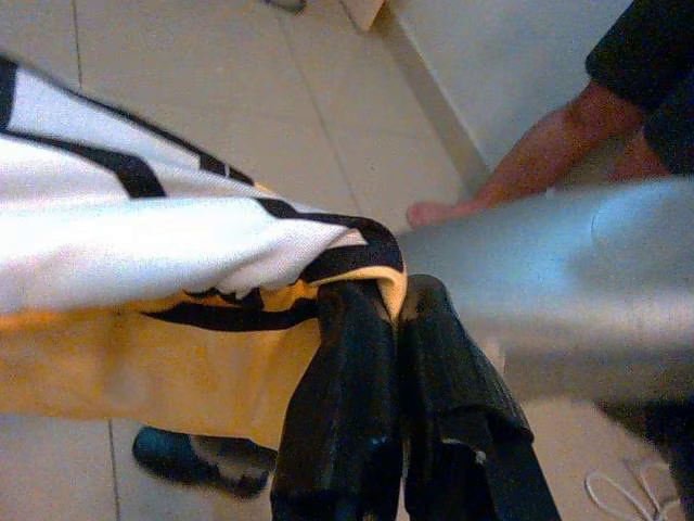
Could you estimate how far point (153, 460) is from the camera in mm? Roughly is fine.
580 mm.
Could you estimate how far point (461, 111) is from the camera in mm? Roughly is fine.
1209 mm.
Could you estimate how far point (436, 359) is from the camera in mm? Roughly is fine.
69 mm.
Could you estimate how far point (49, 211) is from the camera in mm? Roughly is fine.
75 mm.
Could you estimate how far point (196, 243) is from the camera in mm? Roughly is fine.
75 mm.
